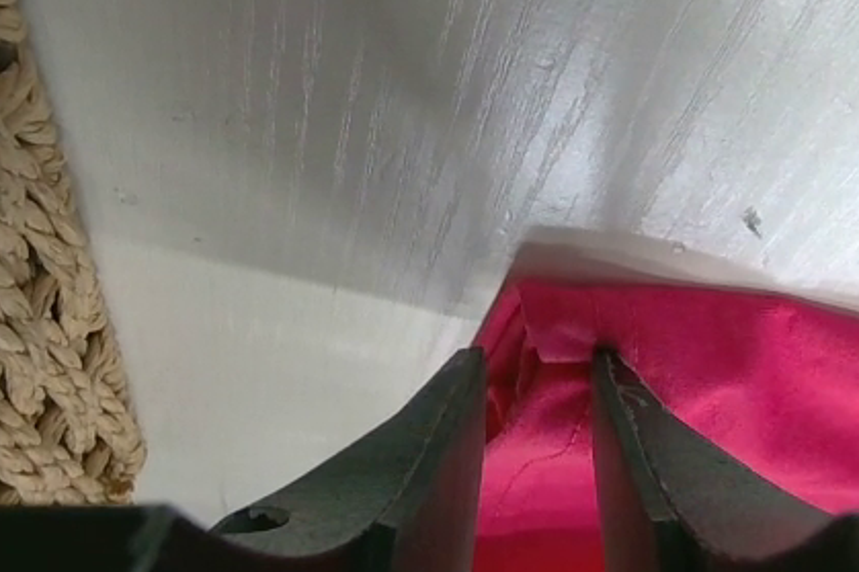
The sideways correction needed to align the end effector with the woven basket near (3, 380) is 0.082 metres to the left.
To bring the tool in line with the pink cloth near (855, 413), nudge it right.
